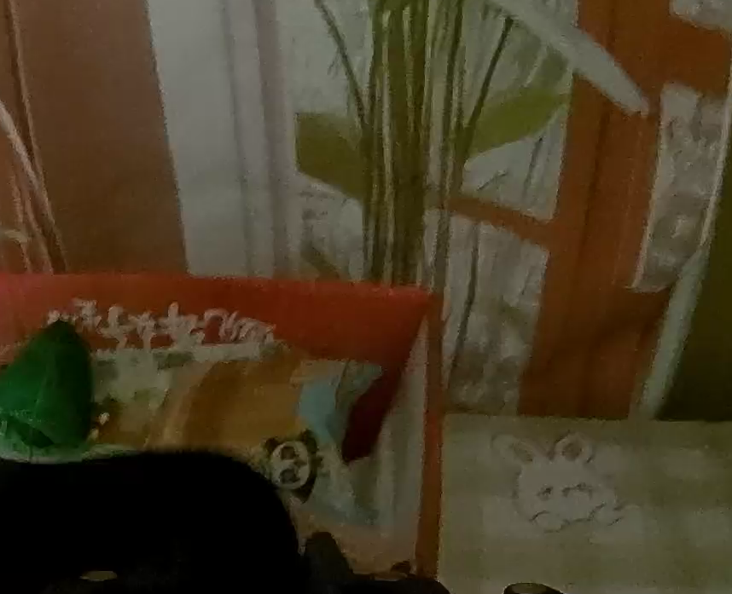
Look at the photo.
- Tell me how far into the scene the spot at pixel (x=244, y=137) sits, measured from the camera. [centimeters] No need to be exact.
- Looking through the camera, the spot at pixel (x=244, y=137) is about 46 cm away.
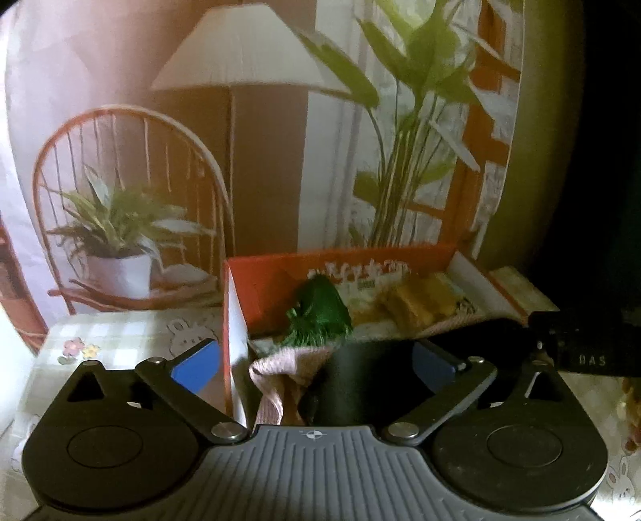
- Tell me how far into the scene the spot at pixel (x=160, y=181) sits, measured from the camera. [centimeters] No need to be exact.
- Looking through the camera, the spot at pixel (x=160, y=181) is about 38 cm away.
